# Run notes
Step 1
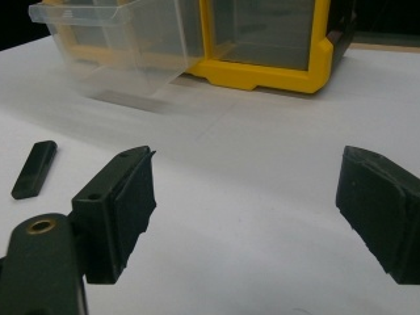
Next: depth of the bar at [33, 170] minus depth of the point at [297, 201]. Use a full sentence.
The depth offset of the bar at [33, 170] relative to the point at [297, 201] is 37 millimeters.

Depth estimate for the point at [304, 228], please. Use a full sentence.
Along the camera's viewing axis, the point at [304, 228] is 166 millimeters out.

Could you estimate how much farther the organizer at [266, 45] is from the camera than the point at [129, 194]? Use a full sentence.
The organizer at [266, 45] is farther from the camera than the point at [129, 194] by 208 millimeters.

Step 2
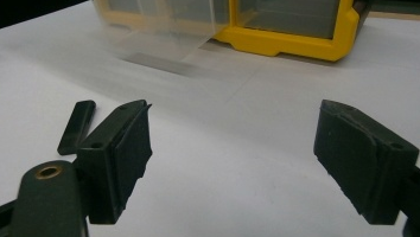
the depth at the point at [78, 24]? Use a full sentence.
Along the camera's viewing axis, the point at [78, 24] is 463 millimeters out.

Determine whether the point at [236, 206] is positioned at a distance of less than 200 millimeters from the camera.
yes

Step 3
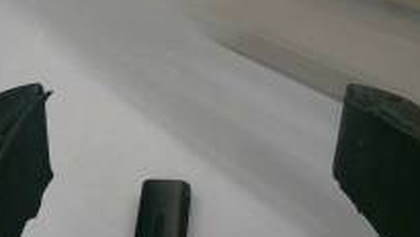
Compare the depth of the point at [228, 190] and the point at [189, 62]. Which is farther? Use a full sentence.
Between the point at [189, 62] and the point at [228, 190], the one that lies farther from the camera is the point at [189, 62].

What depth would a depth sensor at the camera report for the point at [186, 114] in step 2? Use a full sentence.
The depth of the point at [186, 114] in step 2 is 230 millimeters.

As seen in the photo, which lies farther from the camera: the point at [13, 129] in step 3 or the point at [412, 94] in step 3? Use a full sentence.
Looking at the point at [13, 129] in step 3 and the point at [412, 94] in step 3, the one further back is the point at [412, 94] in step 3.

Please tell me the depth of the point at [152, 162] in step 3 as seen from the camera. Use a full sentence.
Measured from the camera, the point at [152, 162] in step 3 is 186 millimeters away.

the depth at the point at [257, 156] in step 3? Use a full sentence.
The depth of the point at [257, 156] in step 3 is 188 millimeters.

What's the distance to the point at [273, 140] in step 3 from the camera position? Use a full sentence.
Measured from the camera, the point at [273, 140] in step 3 is 195 millimeters away.

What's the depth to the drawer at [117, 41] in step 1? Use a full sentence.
The drawer at [117, 41] in step 1 appears at a camera distance of 248 millimeters.

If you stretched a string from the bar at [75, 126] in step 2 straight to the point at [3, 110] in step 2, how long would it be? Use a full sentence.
The distance from the bar at [75, 126] in step 2 to the point at [3, 110] in step 2 is 107 millimeters.

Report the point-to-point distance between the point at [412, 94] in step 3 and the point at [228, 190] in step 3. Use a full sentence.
The distance from the point at [412, 94] in step 3 to the point at [228, 190] in step 3 is 79 millimeters.

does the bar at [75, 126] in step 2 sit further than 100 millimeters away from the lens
yes

